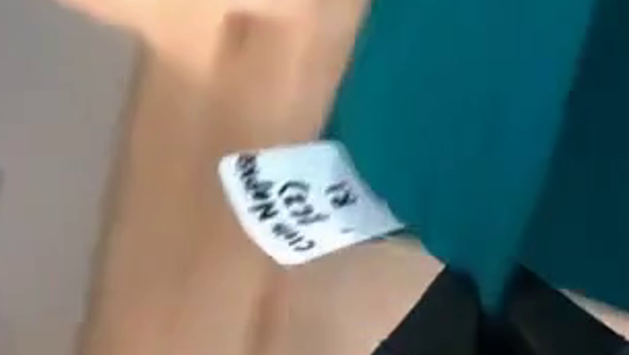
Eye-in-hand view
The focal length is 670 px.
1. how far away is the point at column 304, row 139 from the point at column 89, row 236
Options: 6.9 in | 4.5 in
4.5 in
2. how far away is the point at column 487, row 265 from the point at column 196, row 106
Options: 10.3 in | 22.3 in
10.3 in
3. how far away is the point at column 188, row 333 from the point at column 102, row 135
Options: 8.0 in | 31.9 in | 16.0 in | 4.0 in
4.0 in
